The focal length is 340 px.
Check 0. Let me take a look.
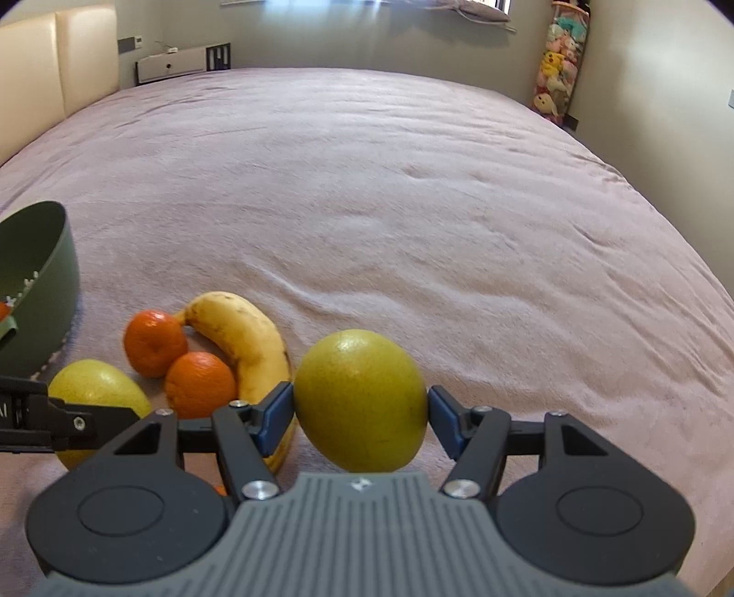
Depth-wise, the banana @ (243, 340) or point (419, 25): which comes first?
The banana @ (243, 340).
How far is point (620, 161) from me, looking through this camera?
1386 millimetres.
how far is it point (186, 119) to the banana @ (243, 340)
711 millimetres.
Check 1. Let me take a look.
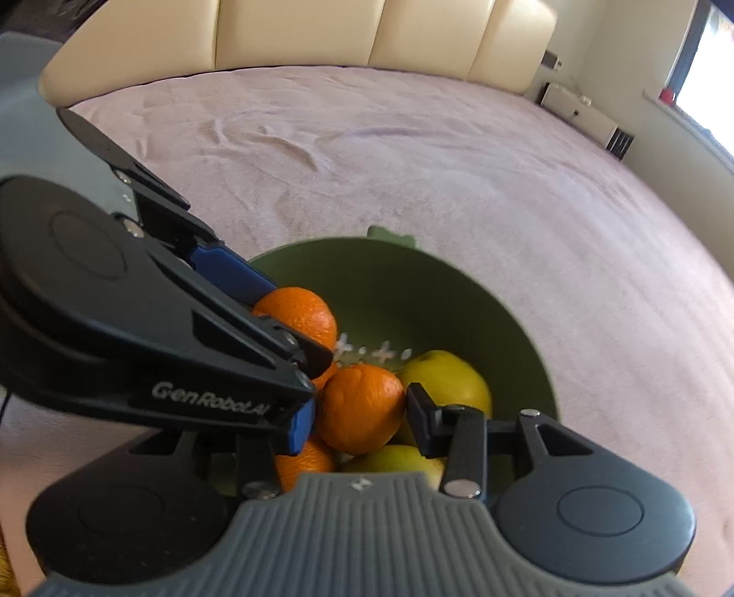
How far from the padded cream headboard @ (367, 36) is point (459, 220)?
792 millimetres.
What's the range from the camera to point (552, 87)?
1358 millimetres.
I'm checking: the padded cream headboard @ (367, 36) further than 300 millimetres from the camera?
Yes.
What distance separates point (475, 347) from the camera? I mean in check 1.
213 millimetres.
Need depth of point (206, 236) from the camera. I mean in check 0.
324 millimetres.
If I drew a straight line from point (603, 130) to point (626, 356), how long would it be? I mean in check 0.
2040 millimetres.
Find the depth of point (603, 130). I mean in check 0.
1474 millimetres.
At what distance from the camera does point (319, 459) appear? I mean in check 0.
188 millimetres.
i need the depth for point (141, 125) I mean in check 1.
420 millimetres.
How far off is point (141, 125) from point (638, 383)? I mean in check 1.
785 millimetres.
